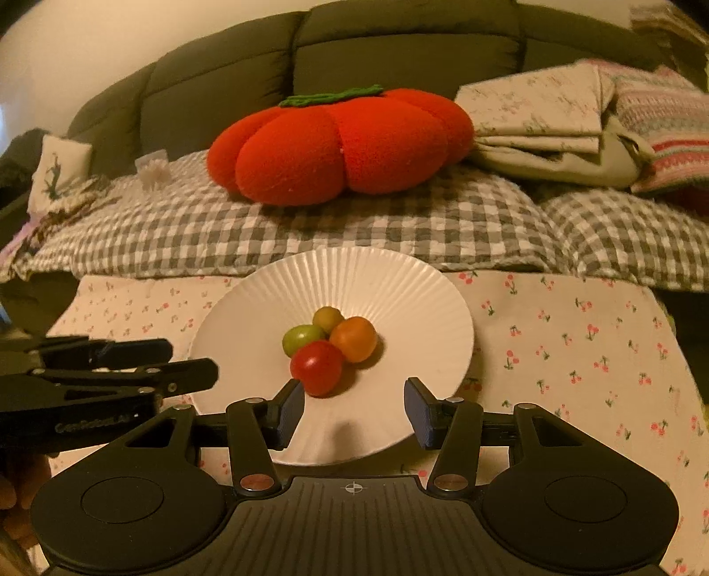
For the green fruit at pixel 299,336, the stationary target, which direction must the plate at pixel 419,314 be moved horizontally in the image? left
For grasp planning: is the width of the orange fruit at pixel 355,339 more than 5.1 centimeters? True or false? False.
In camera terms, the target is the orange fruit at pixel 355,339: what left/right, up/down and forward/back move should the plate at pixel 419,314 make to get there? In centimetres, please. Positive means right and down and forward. (-5.1, +1.7, -2.0)
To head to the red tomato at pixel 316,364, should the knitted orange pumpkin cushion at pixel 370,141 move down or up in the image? down
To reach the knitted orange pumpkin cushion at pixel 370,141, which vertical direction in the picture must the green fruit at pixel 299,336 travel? up
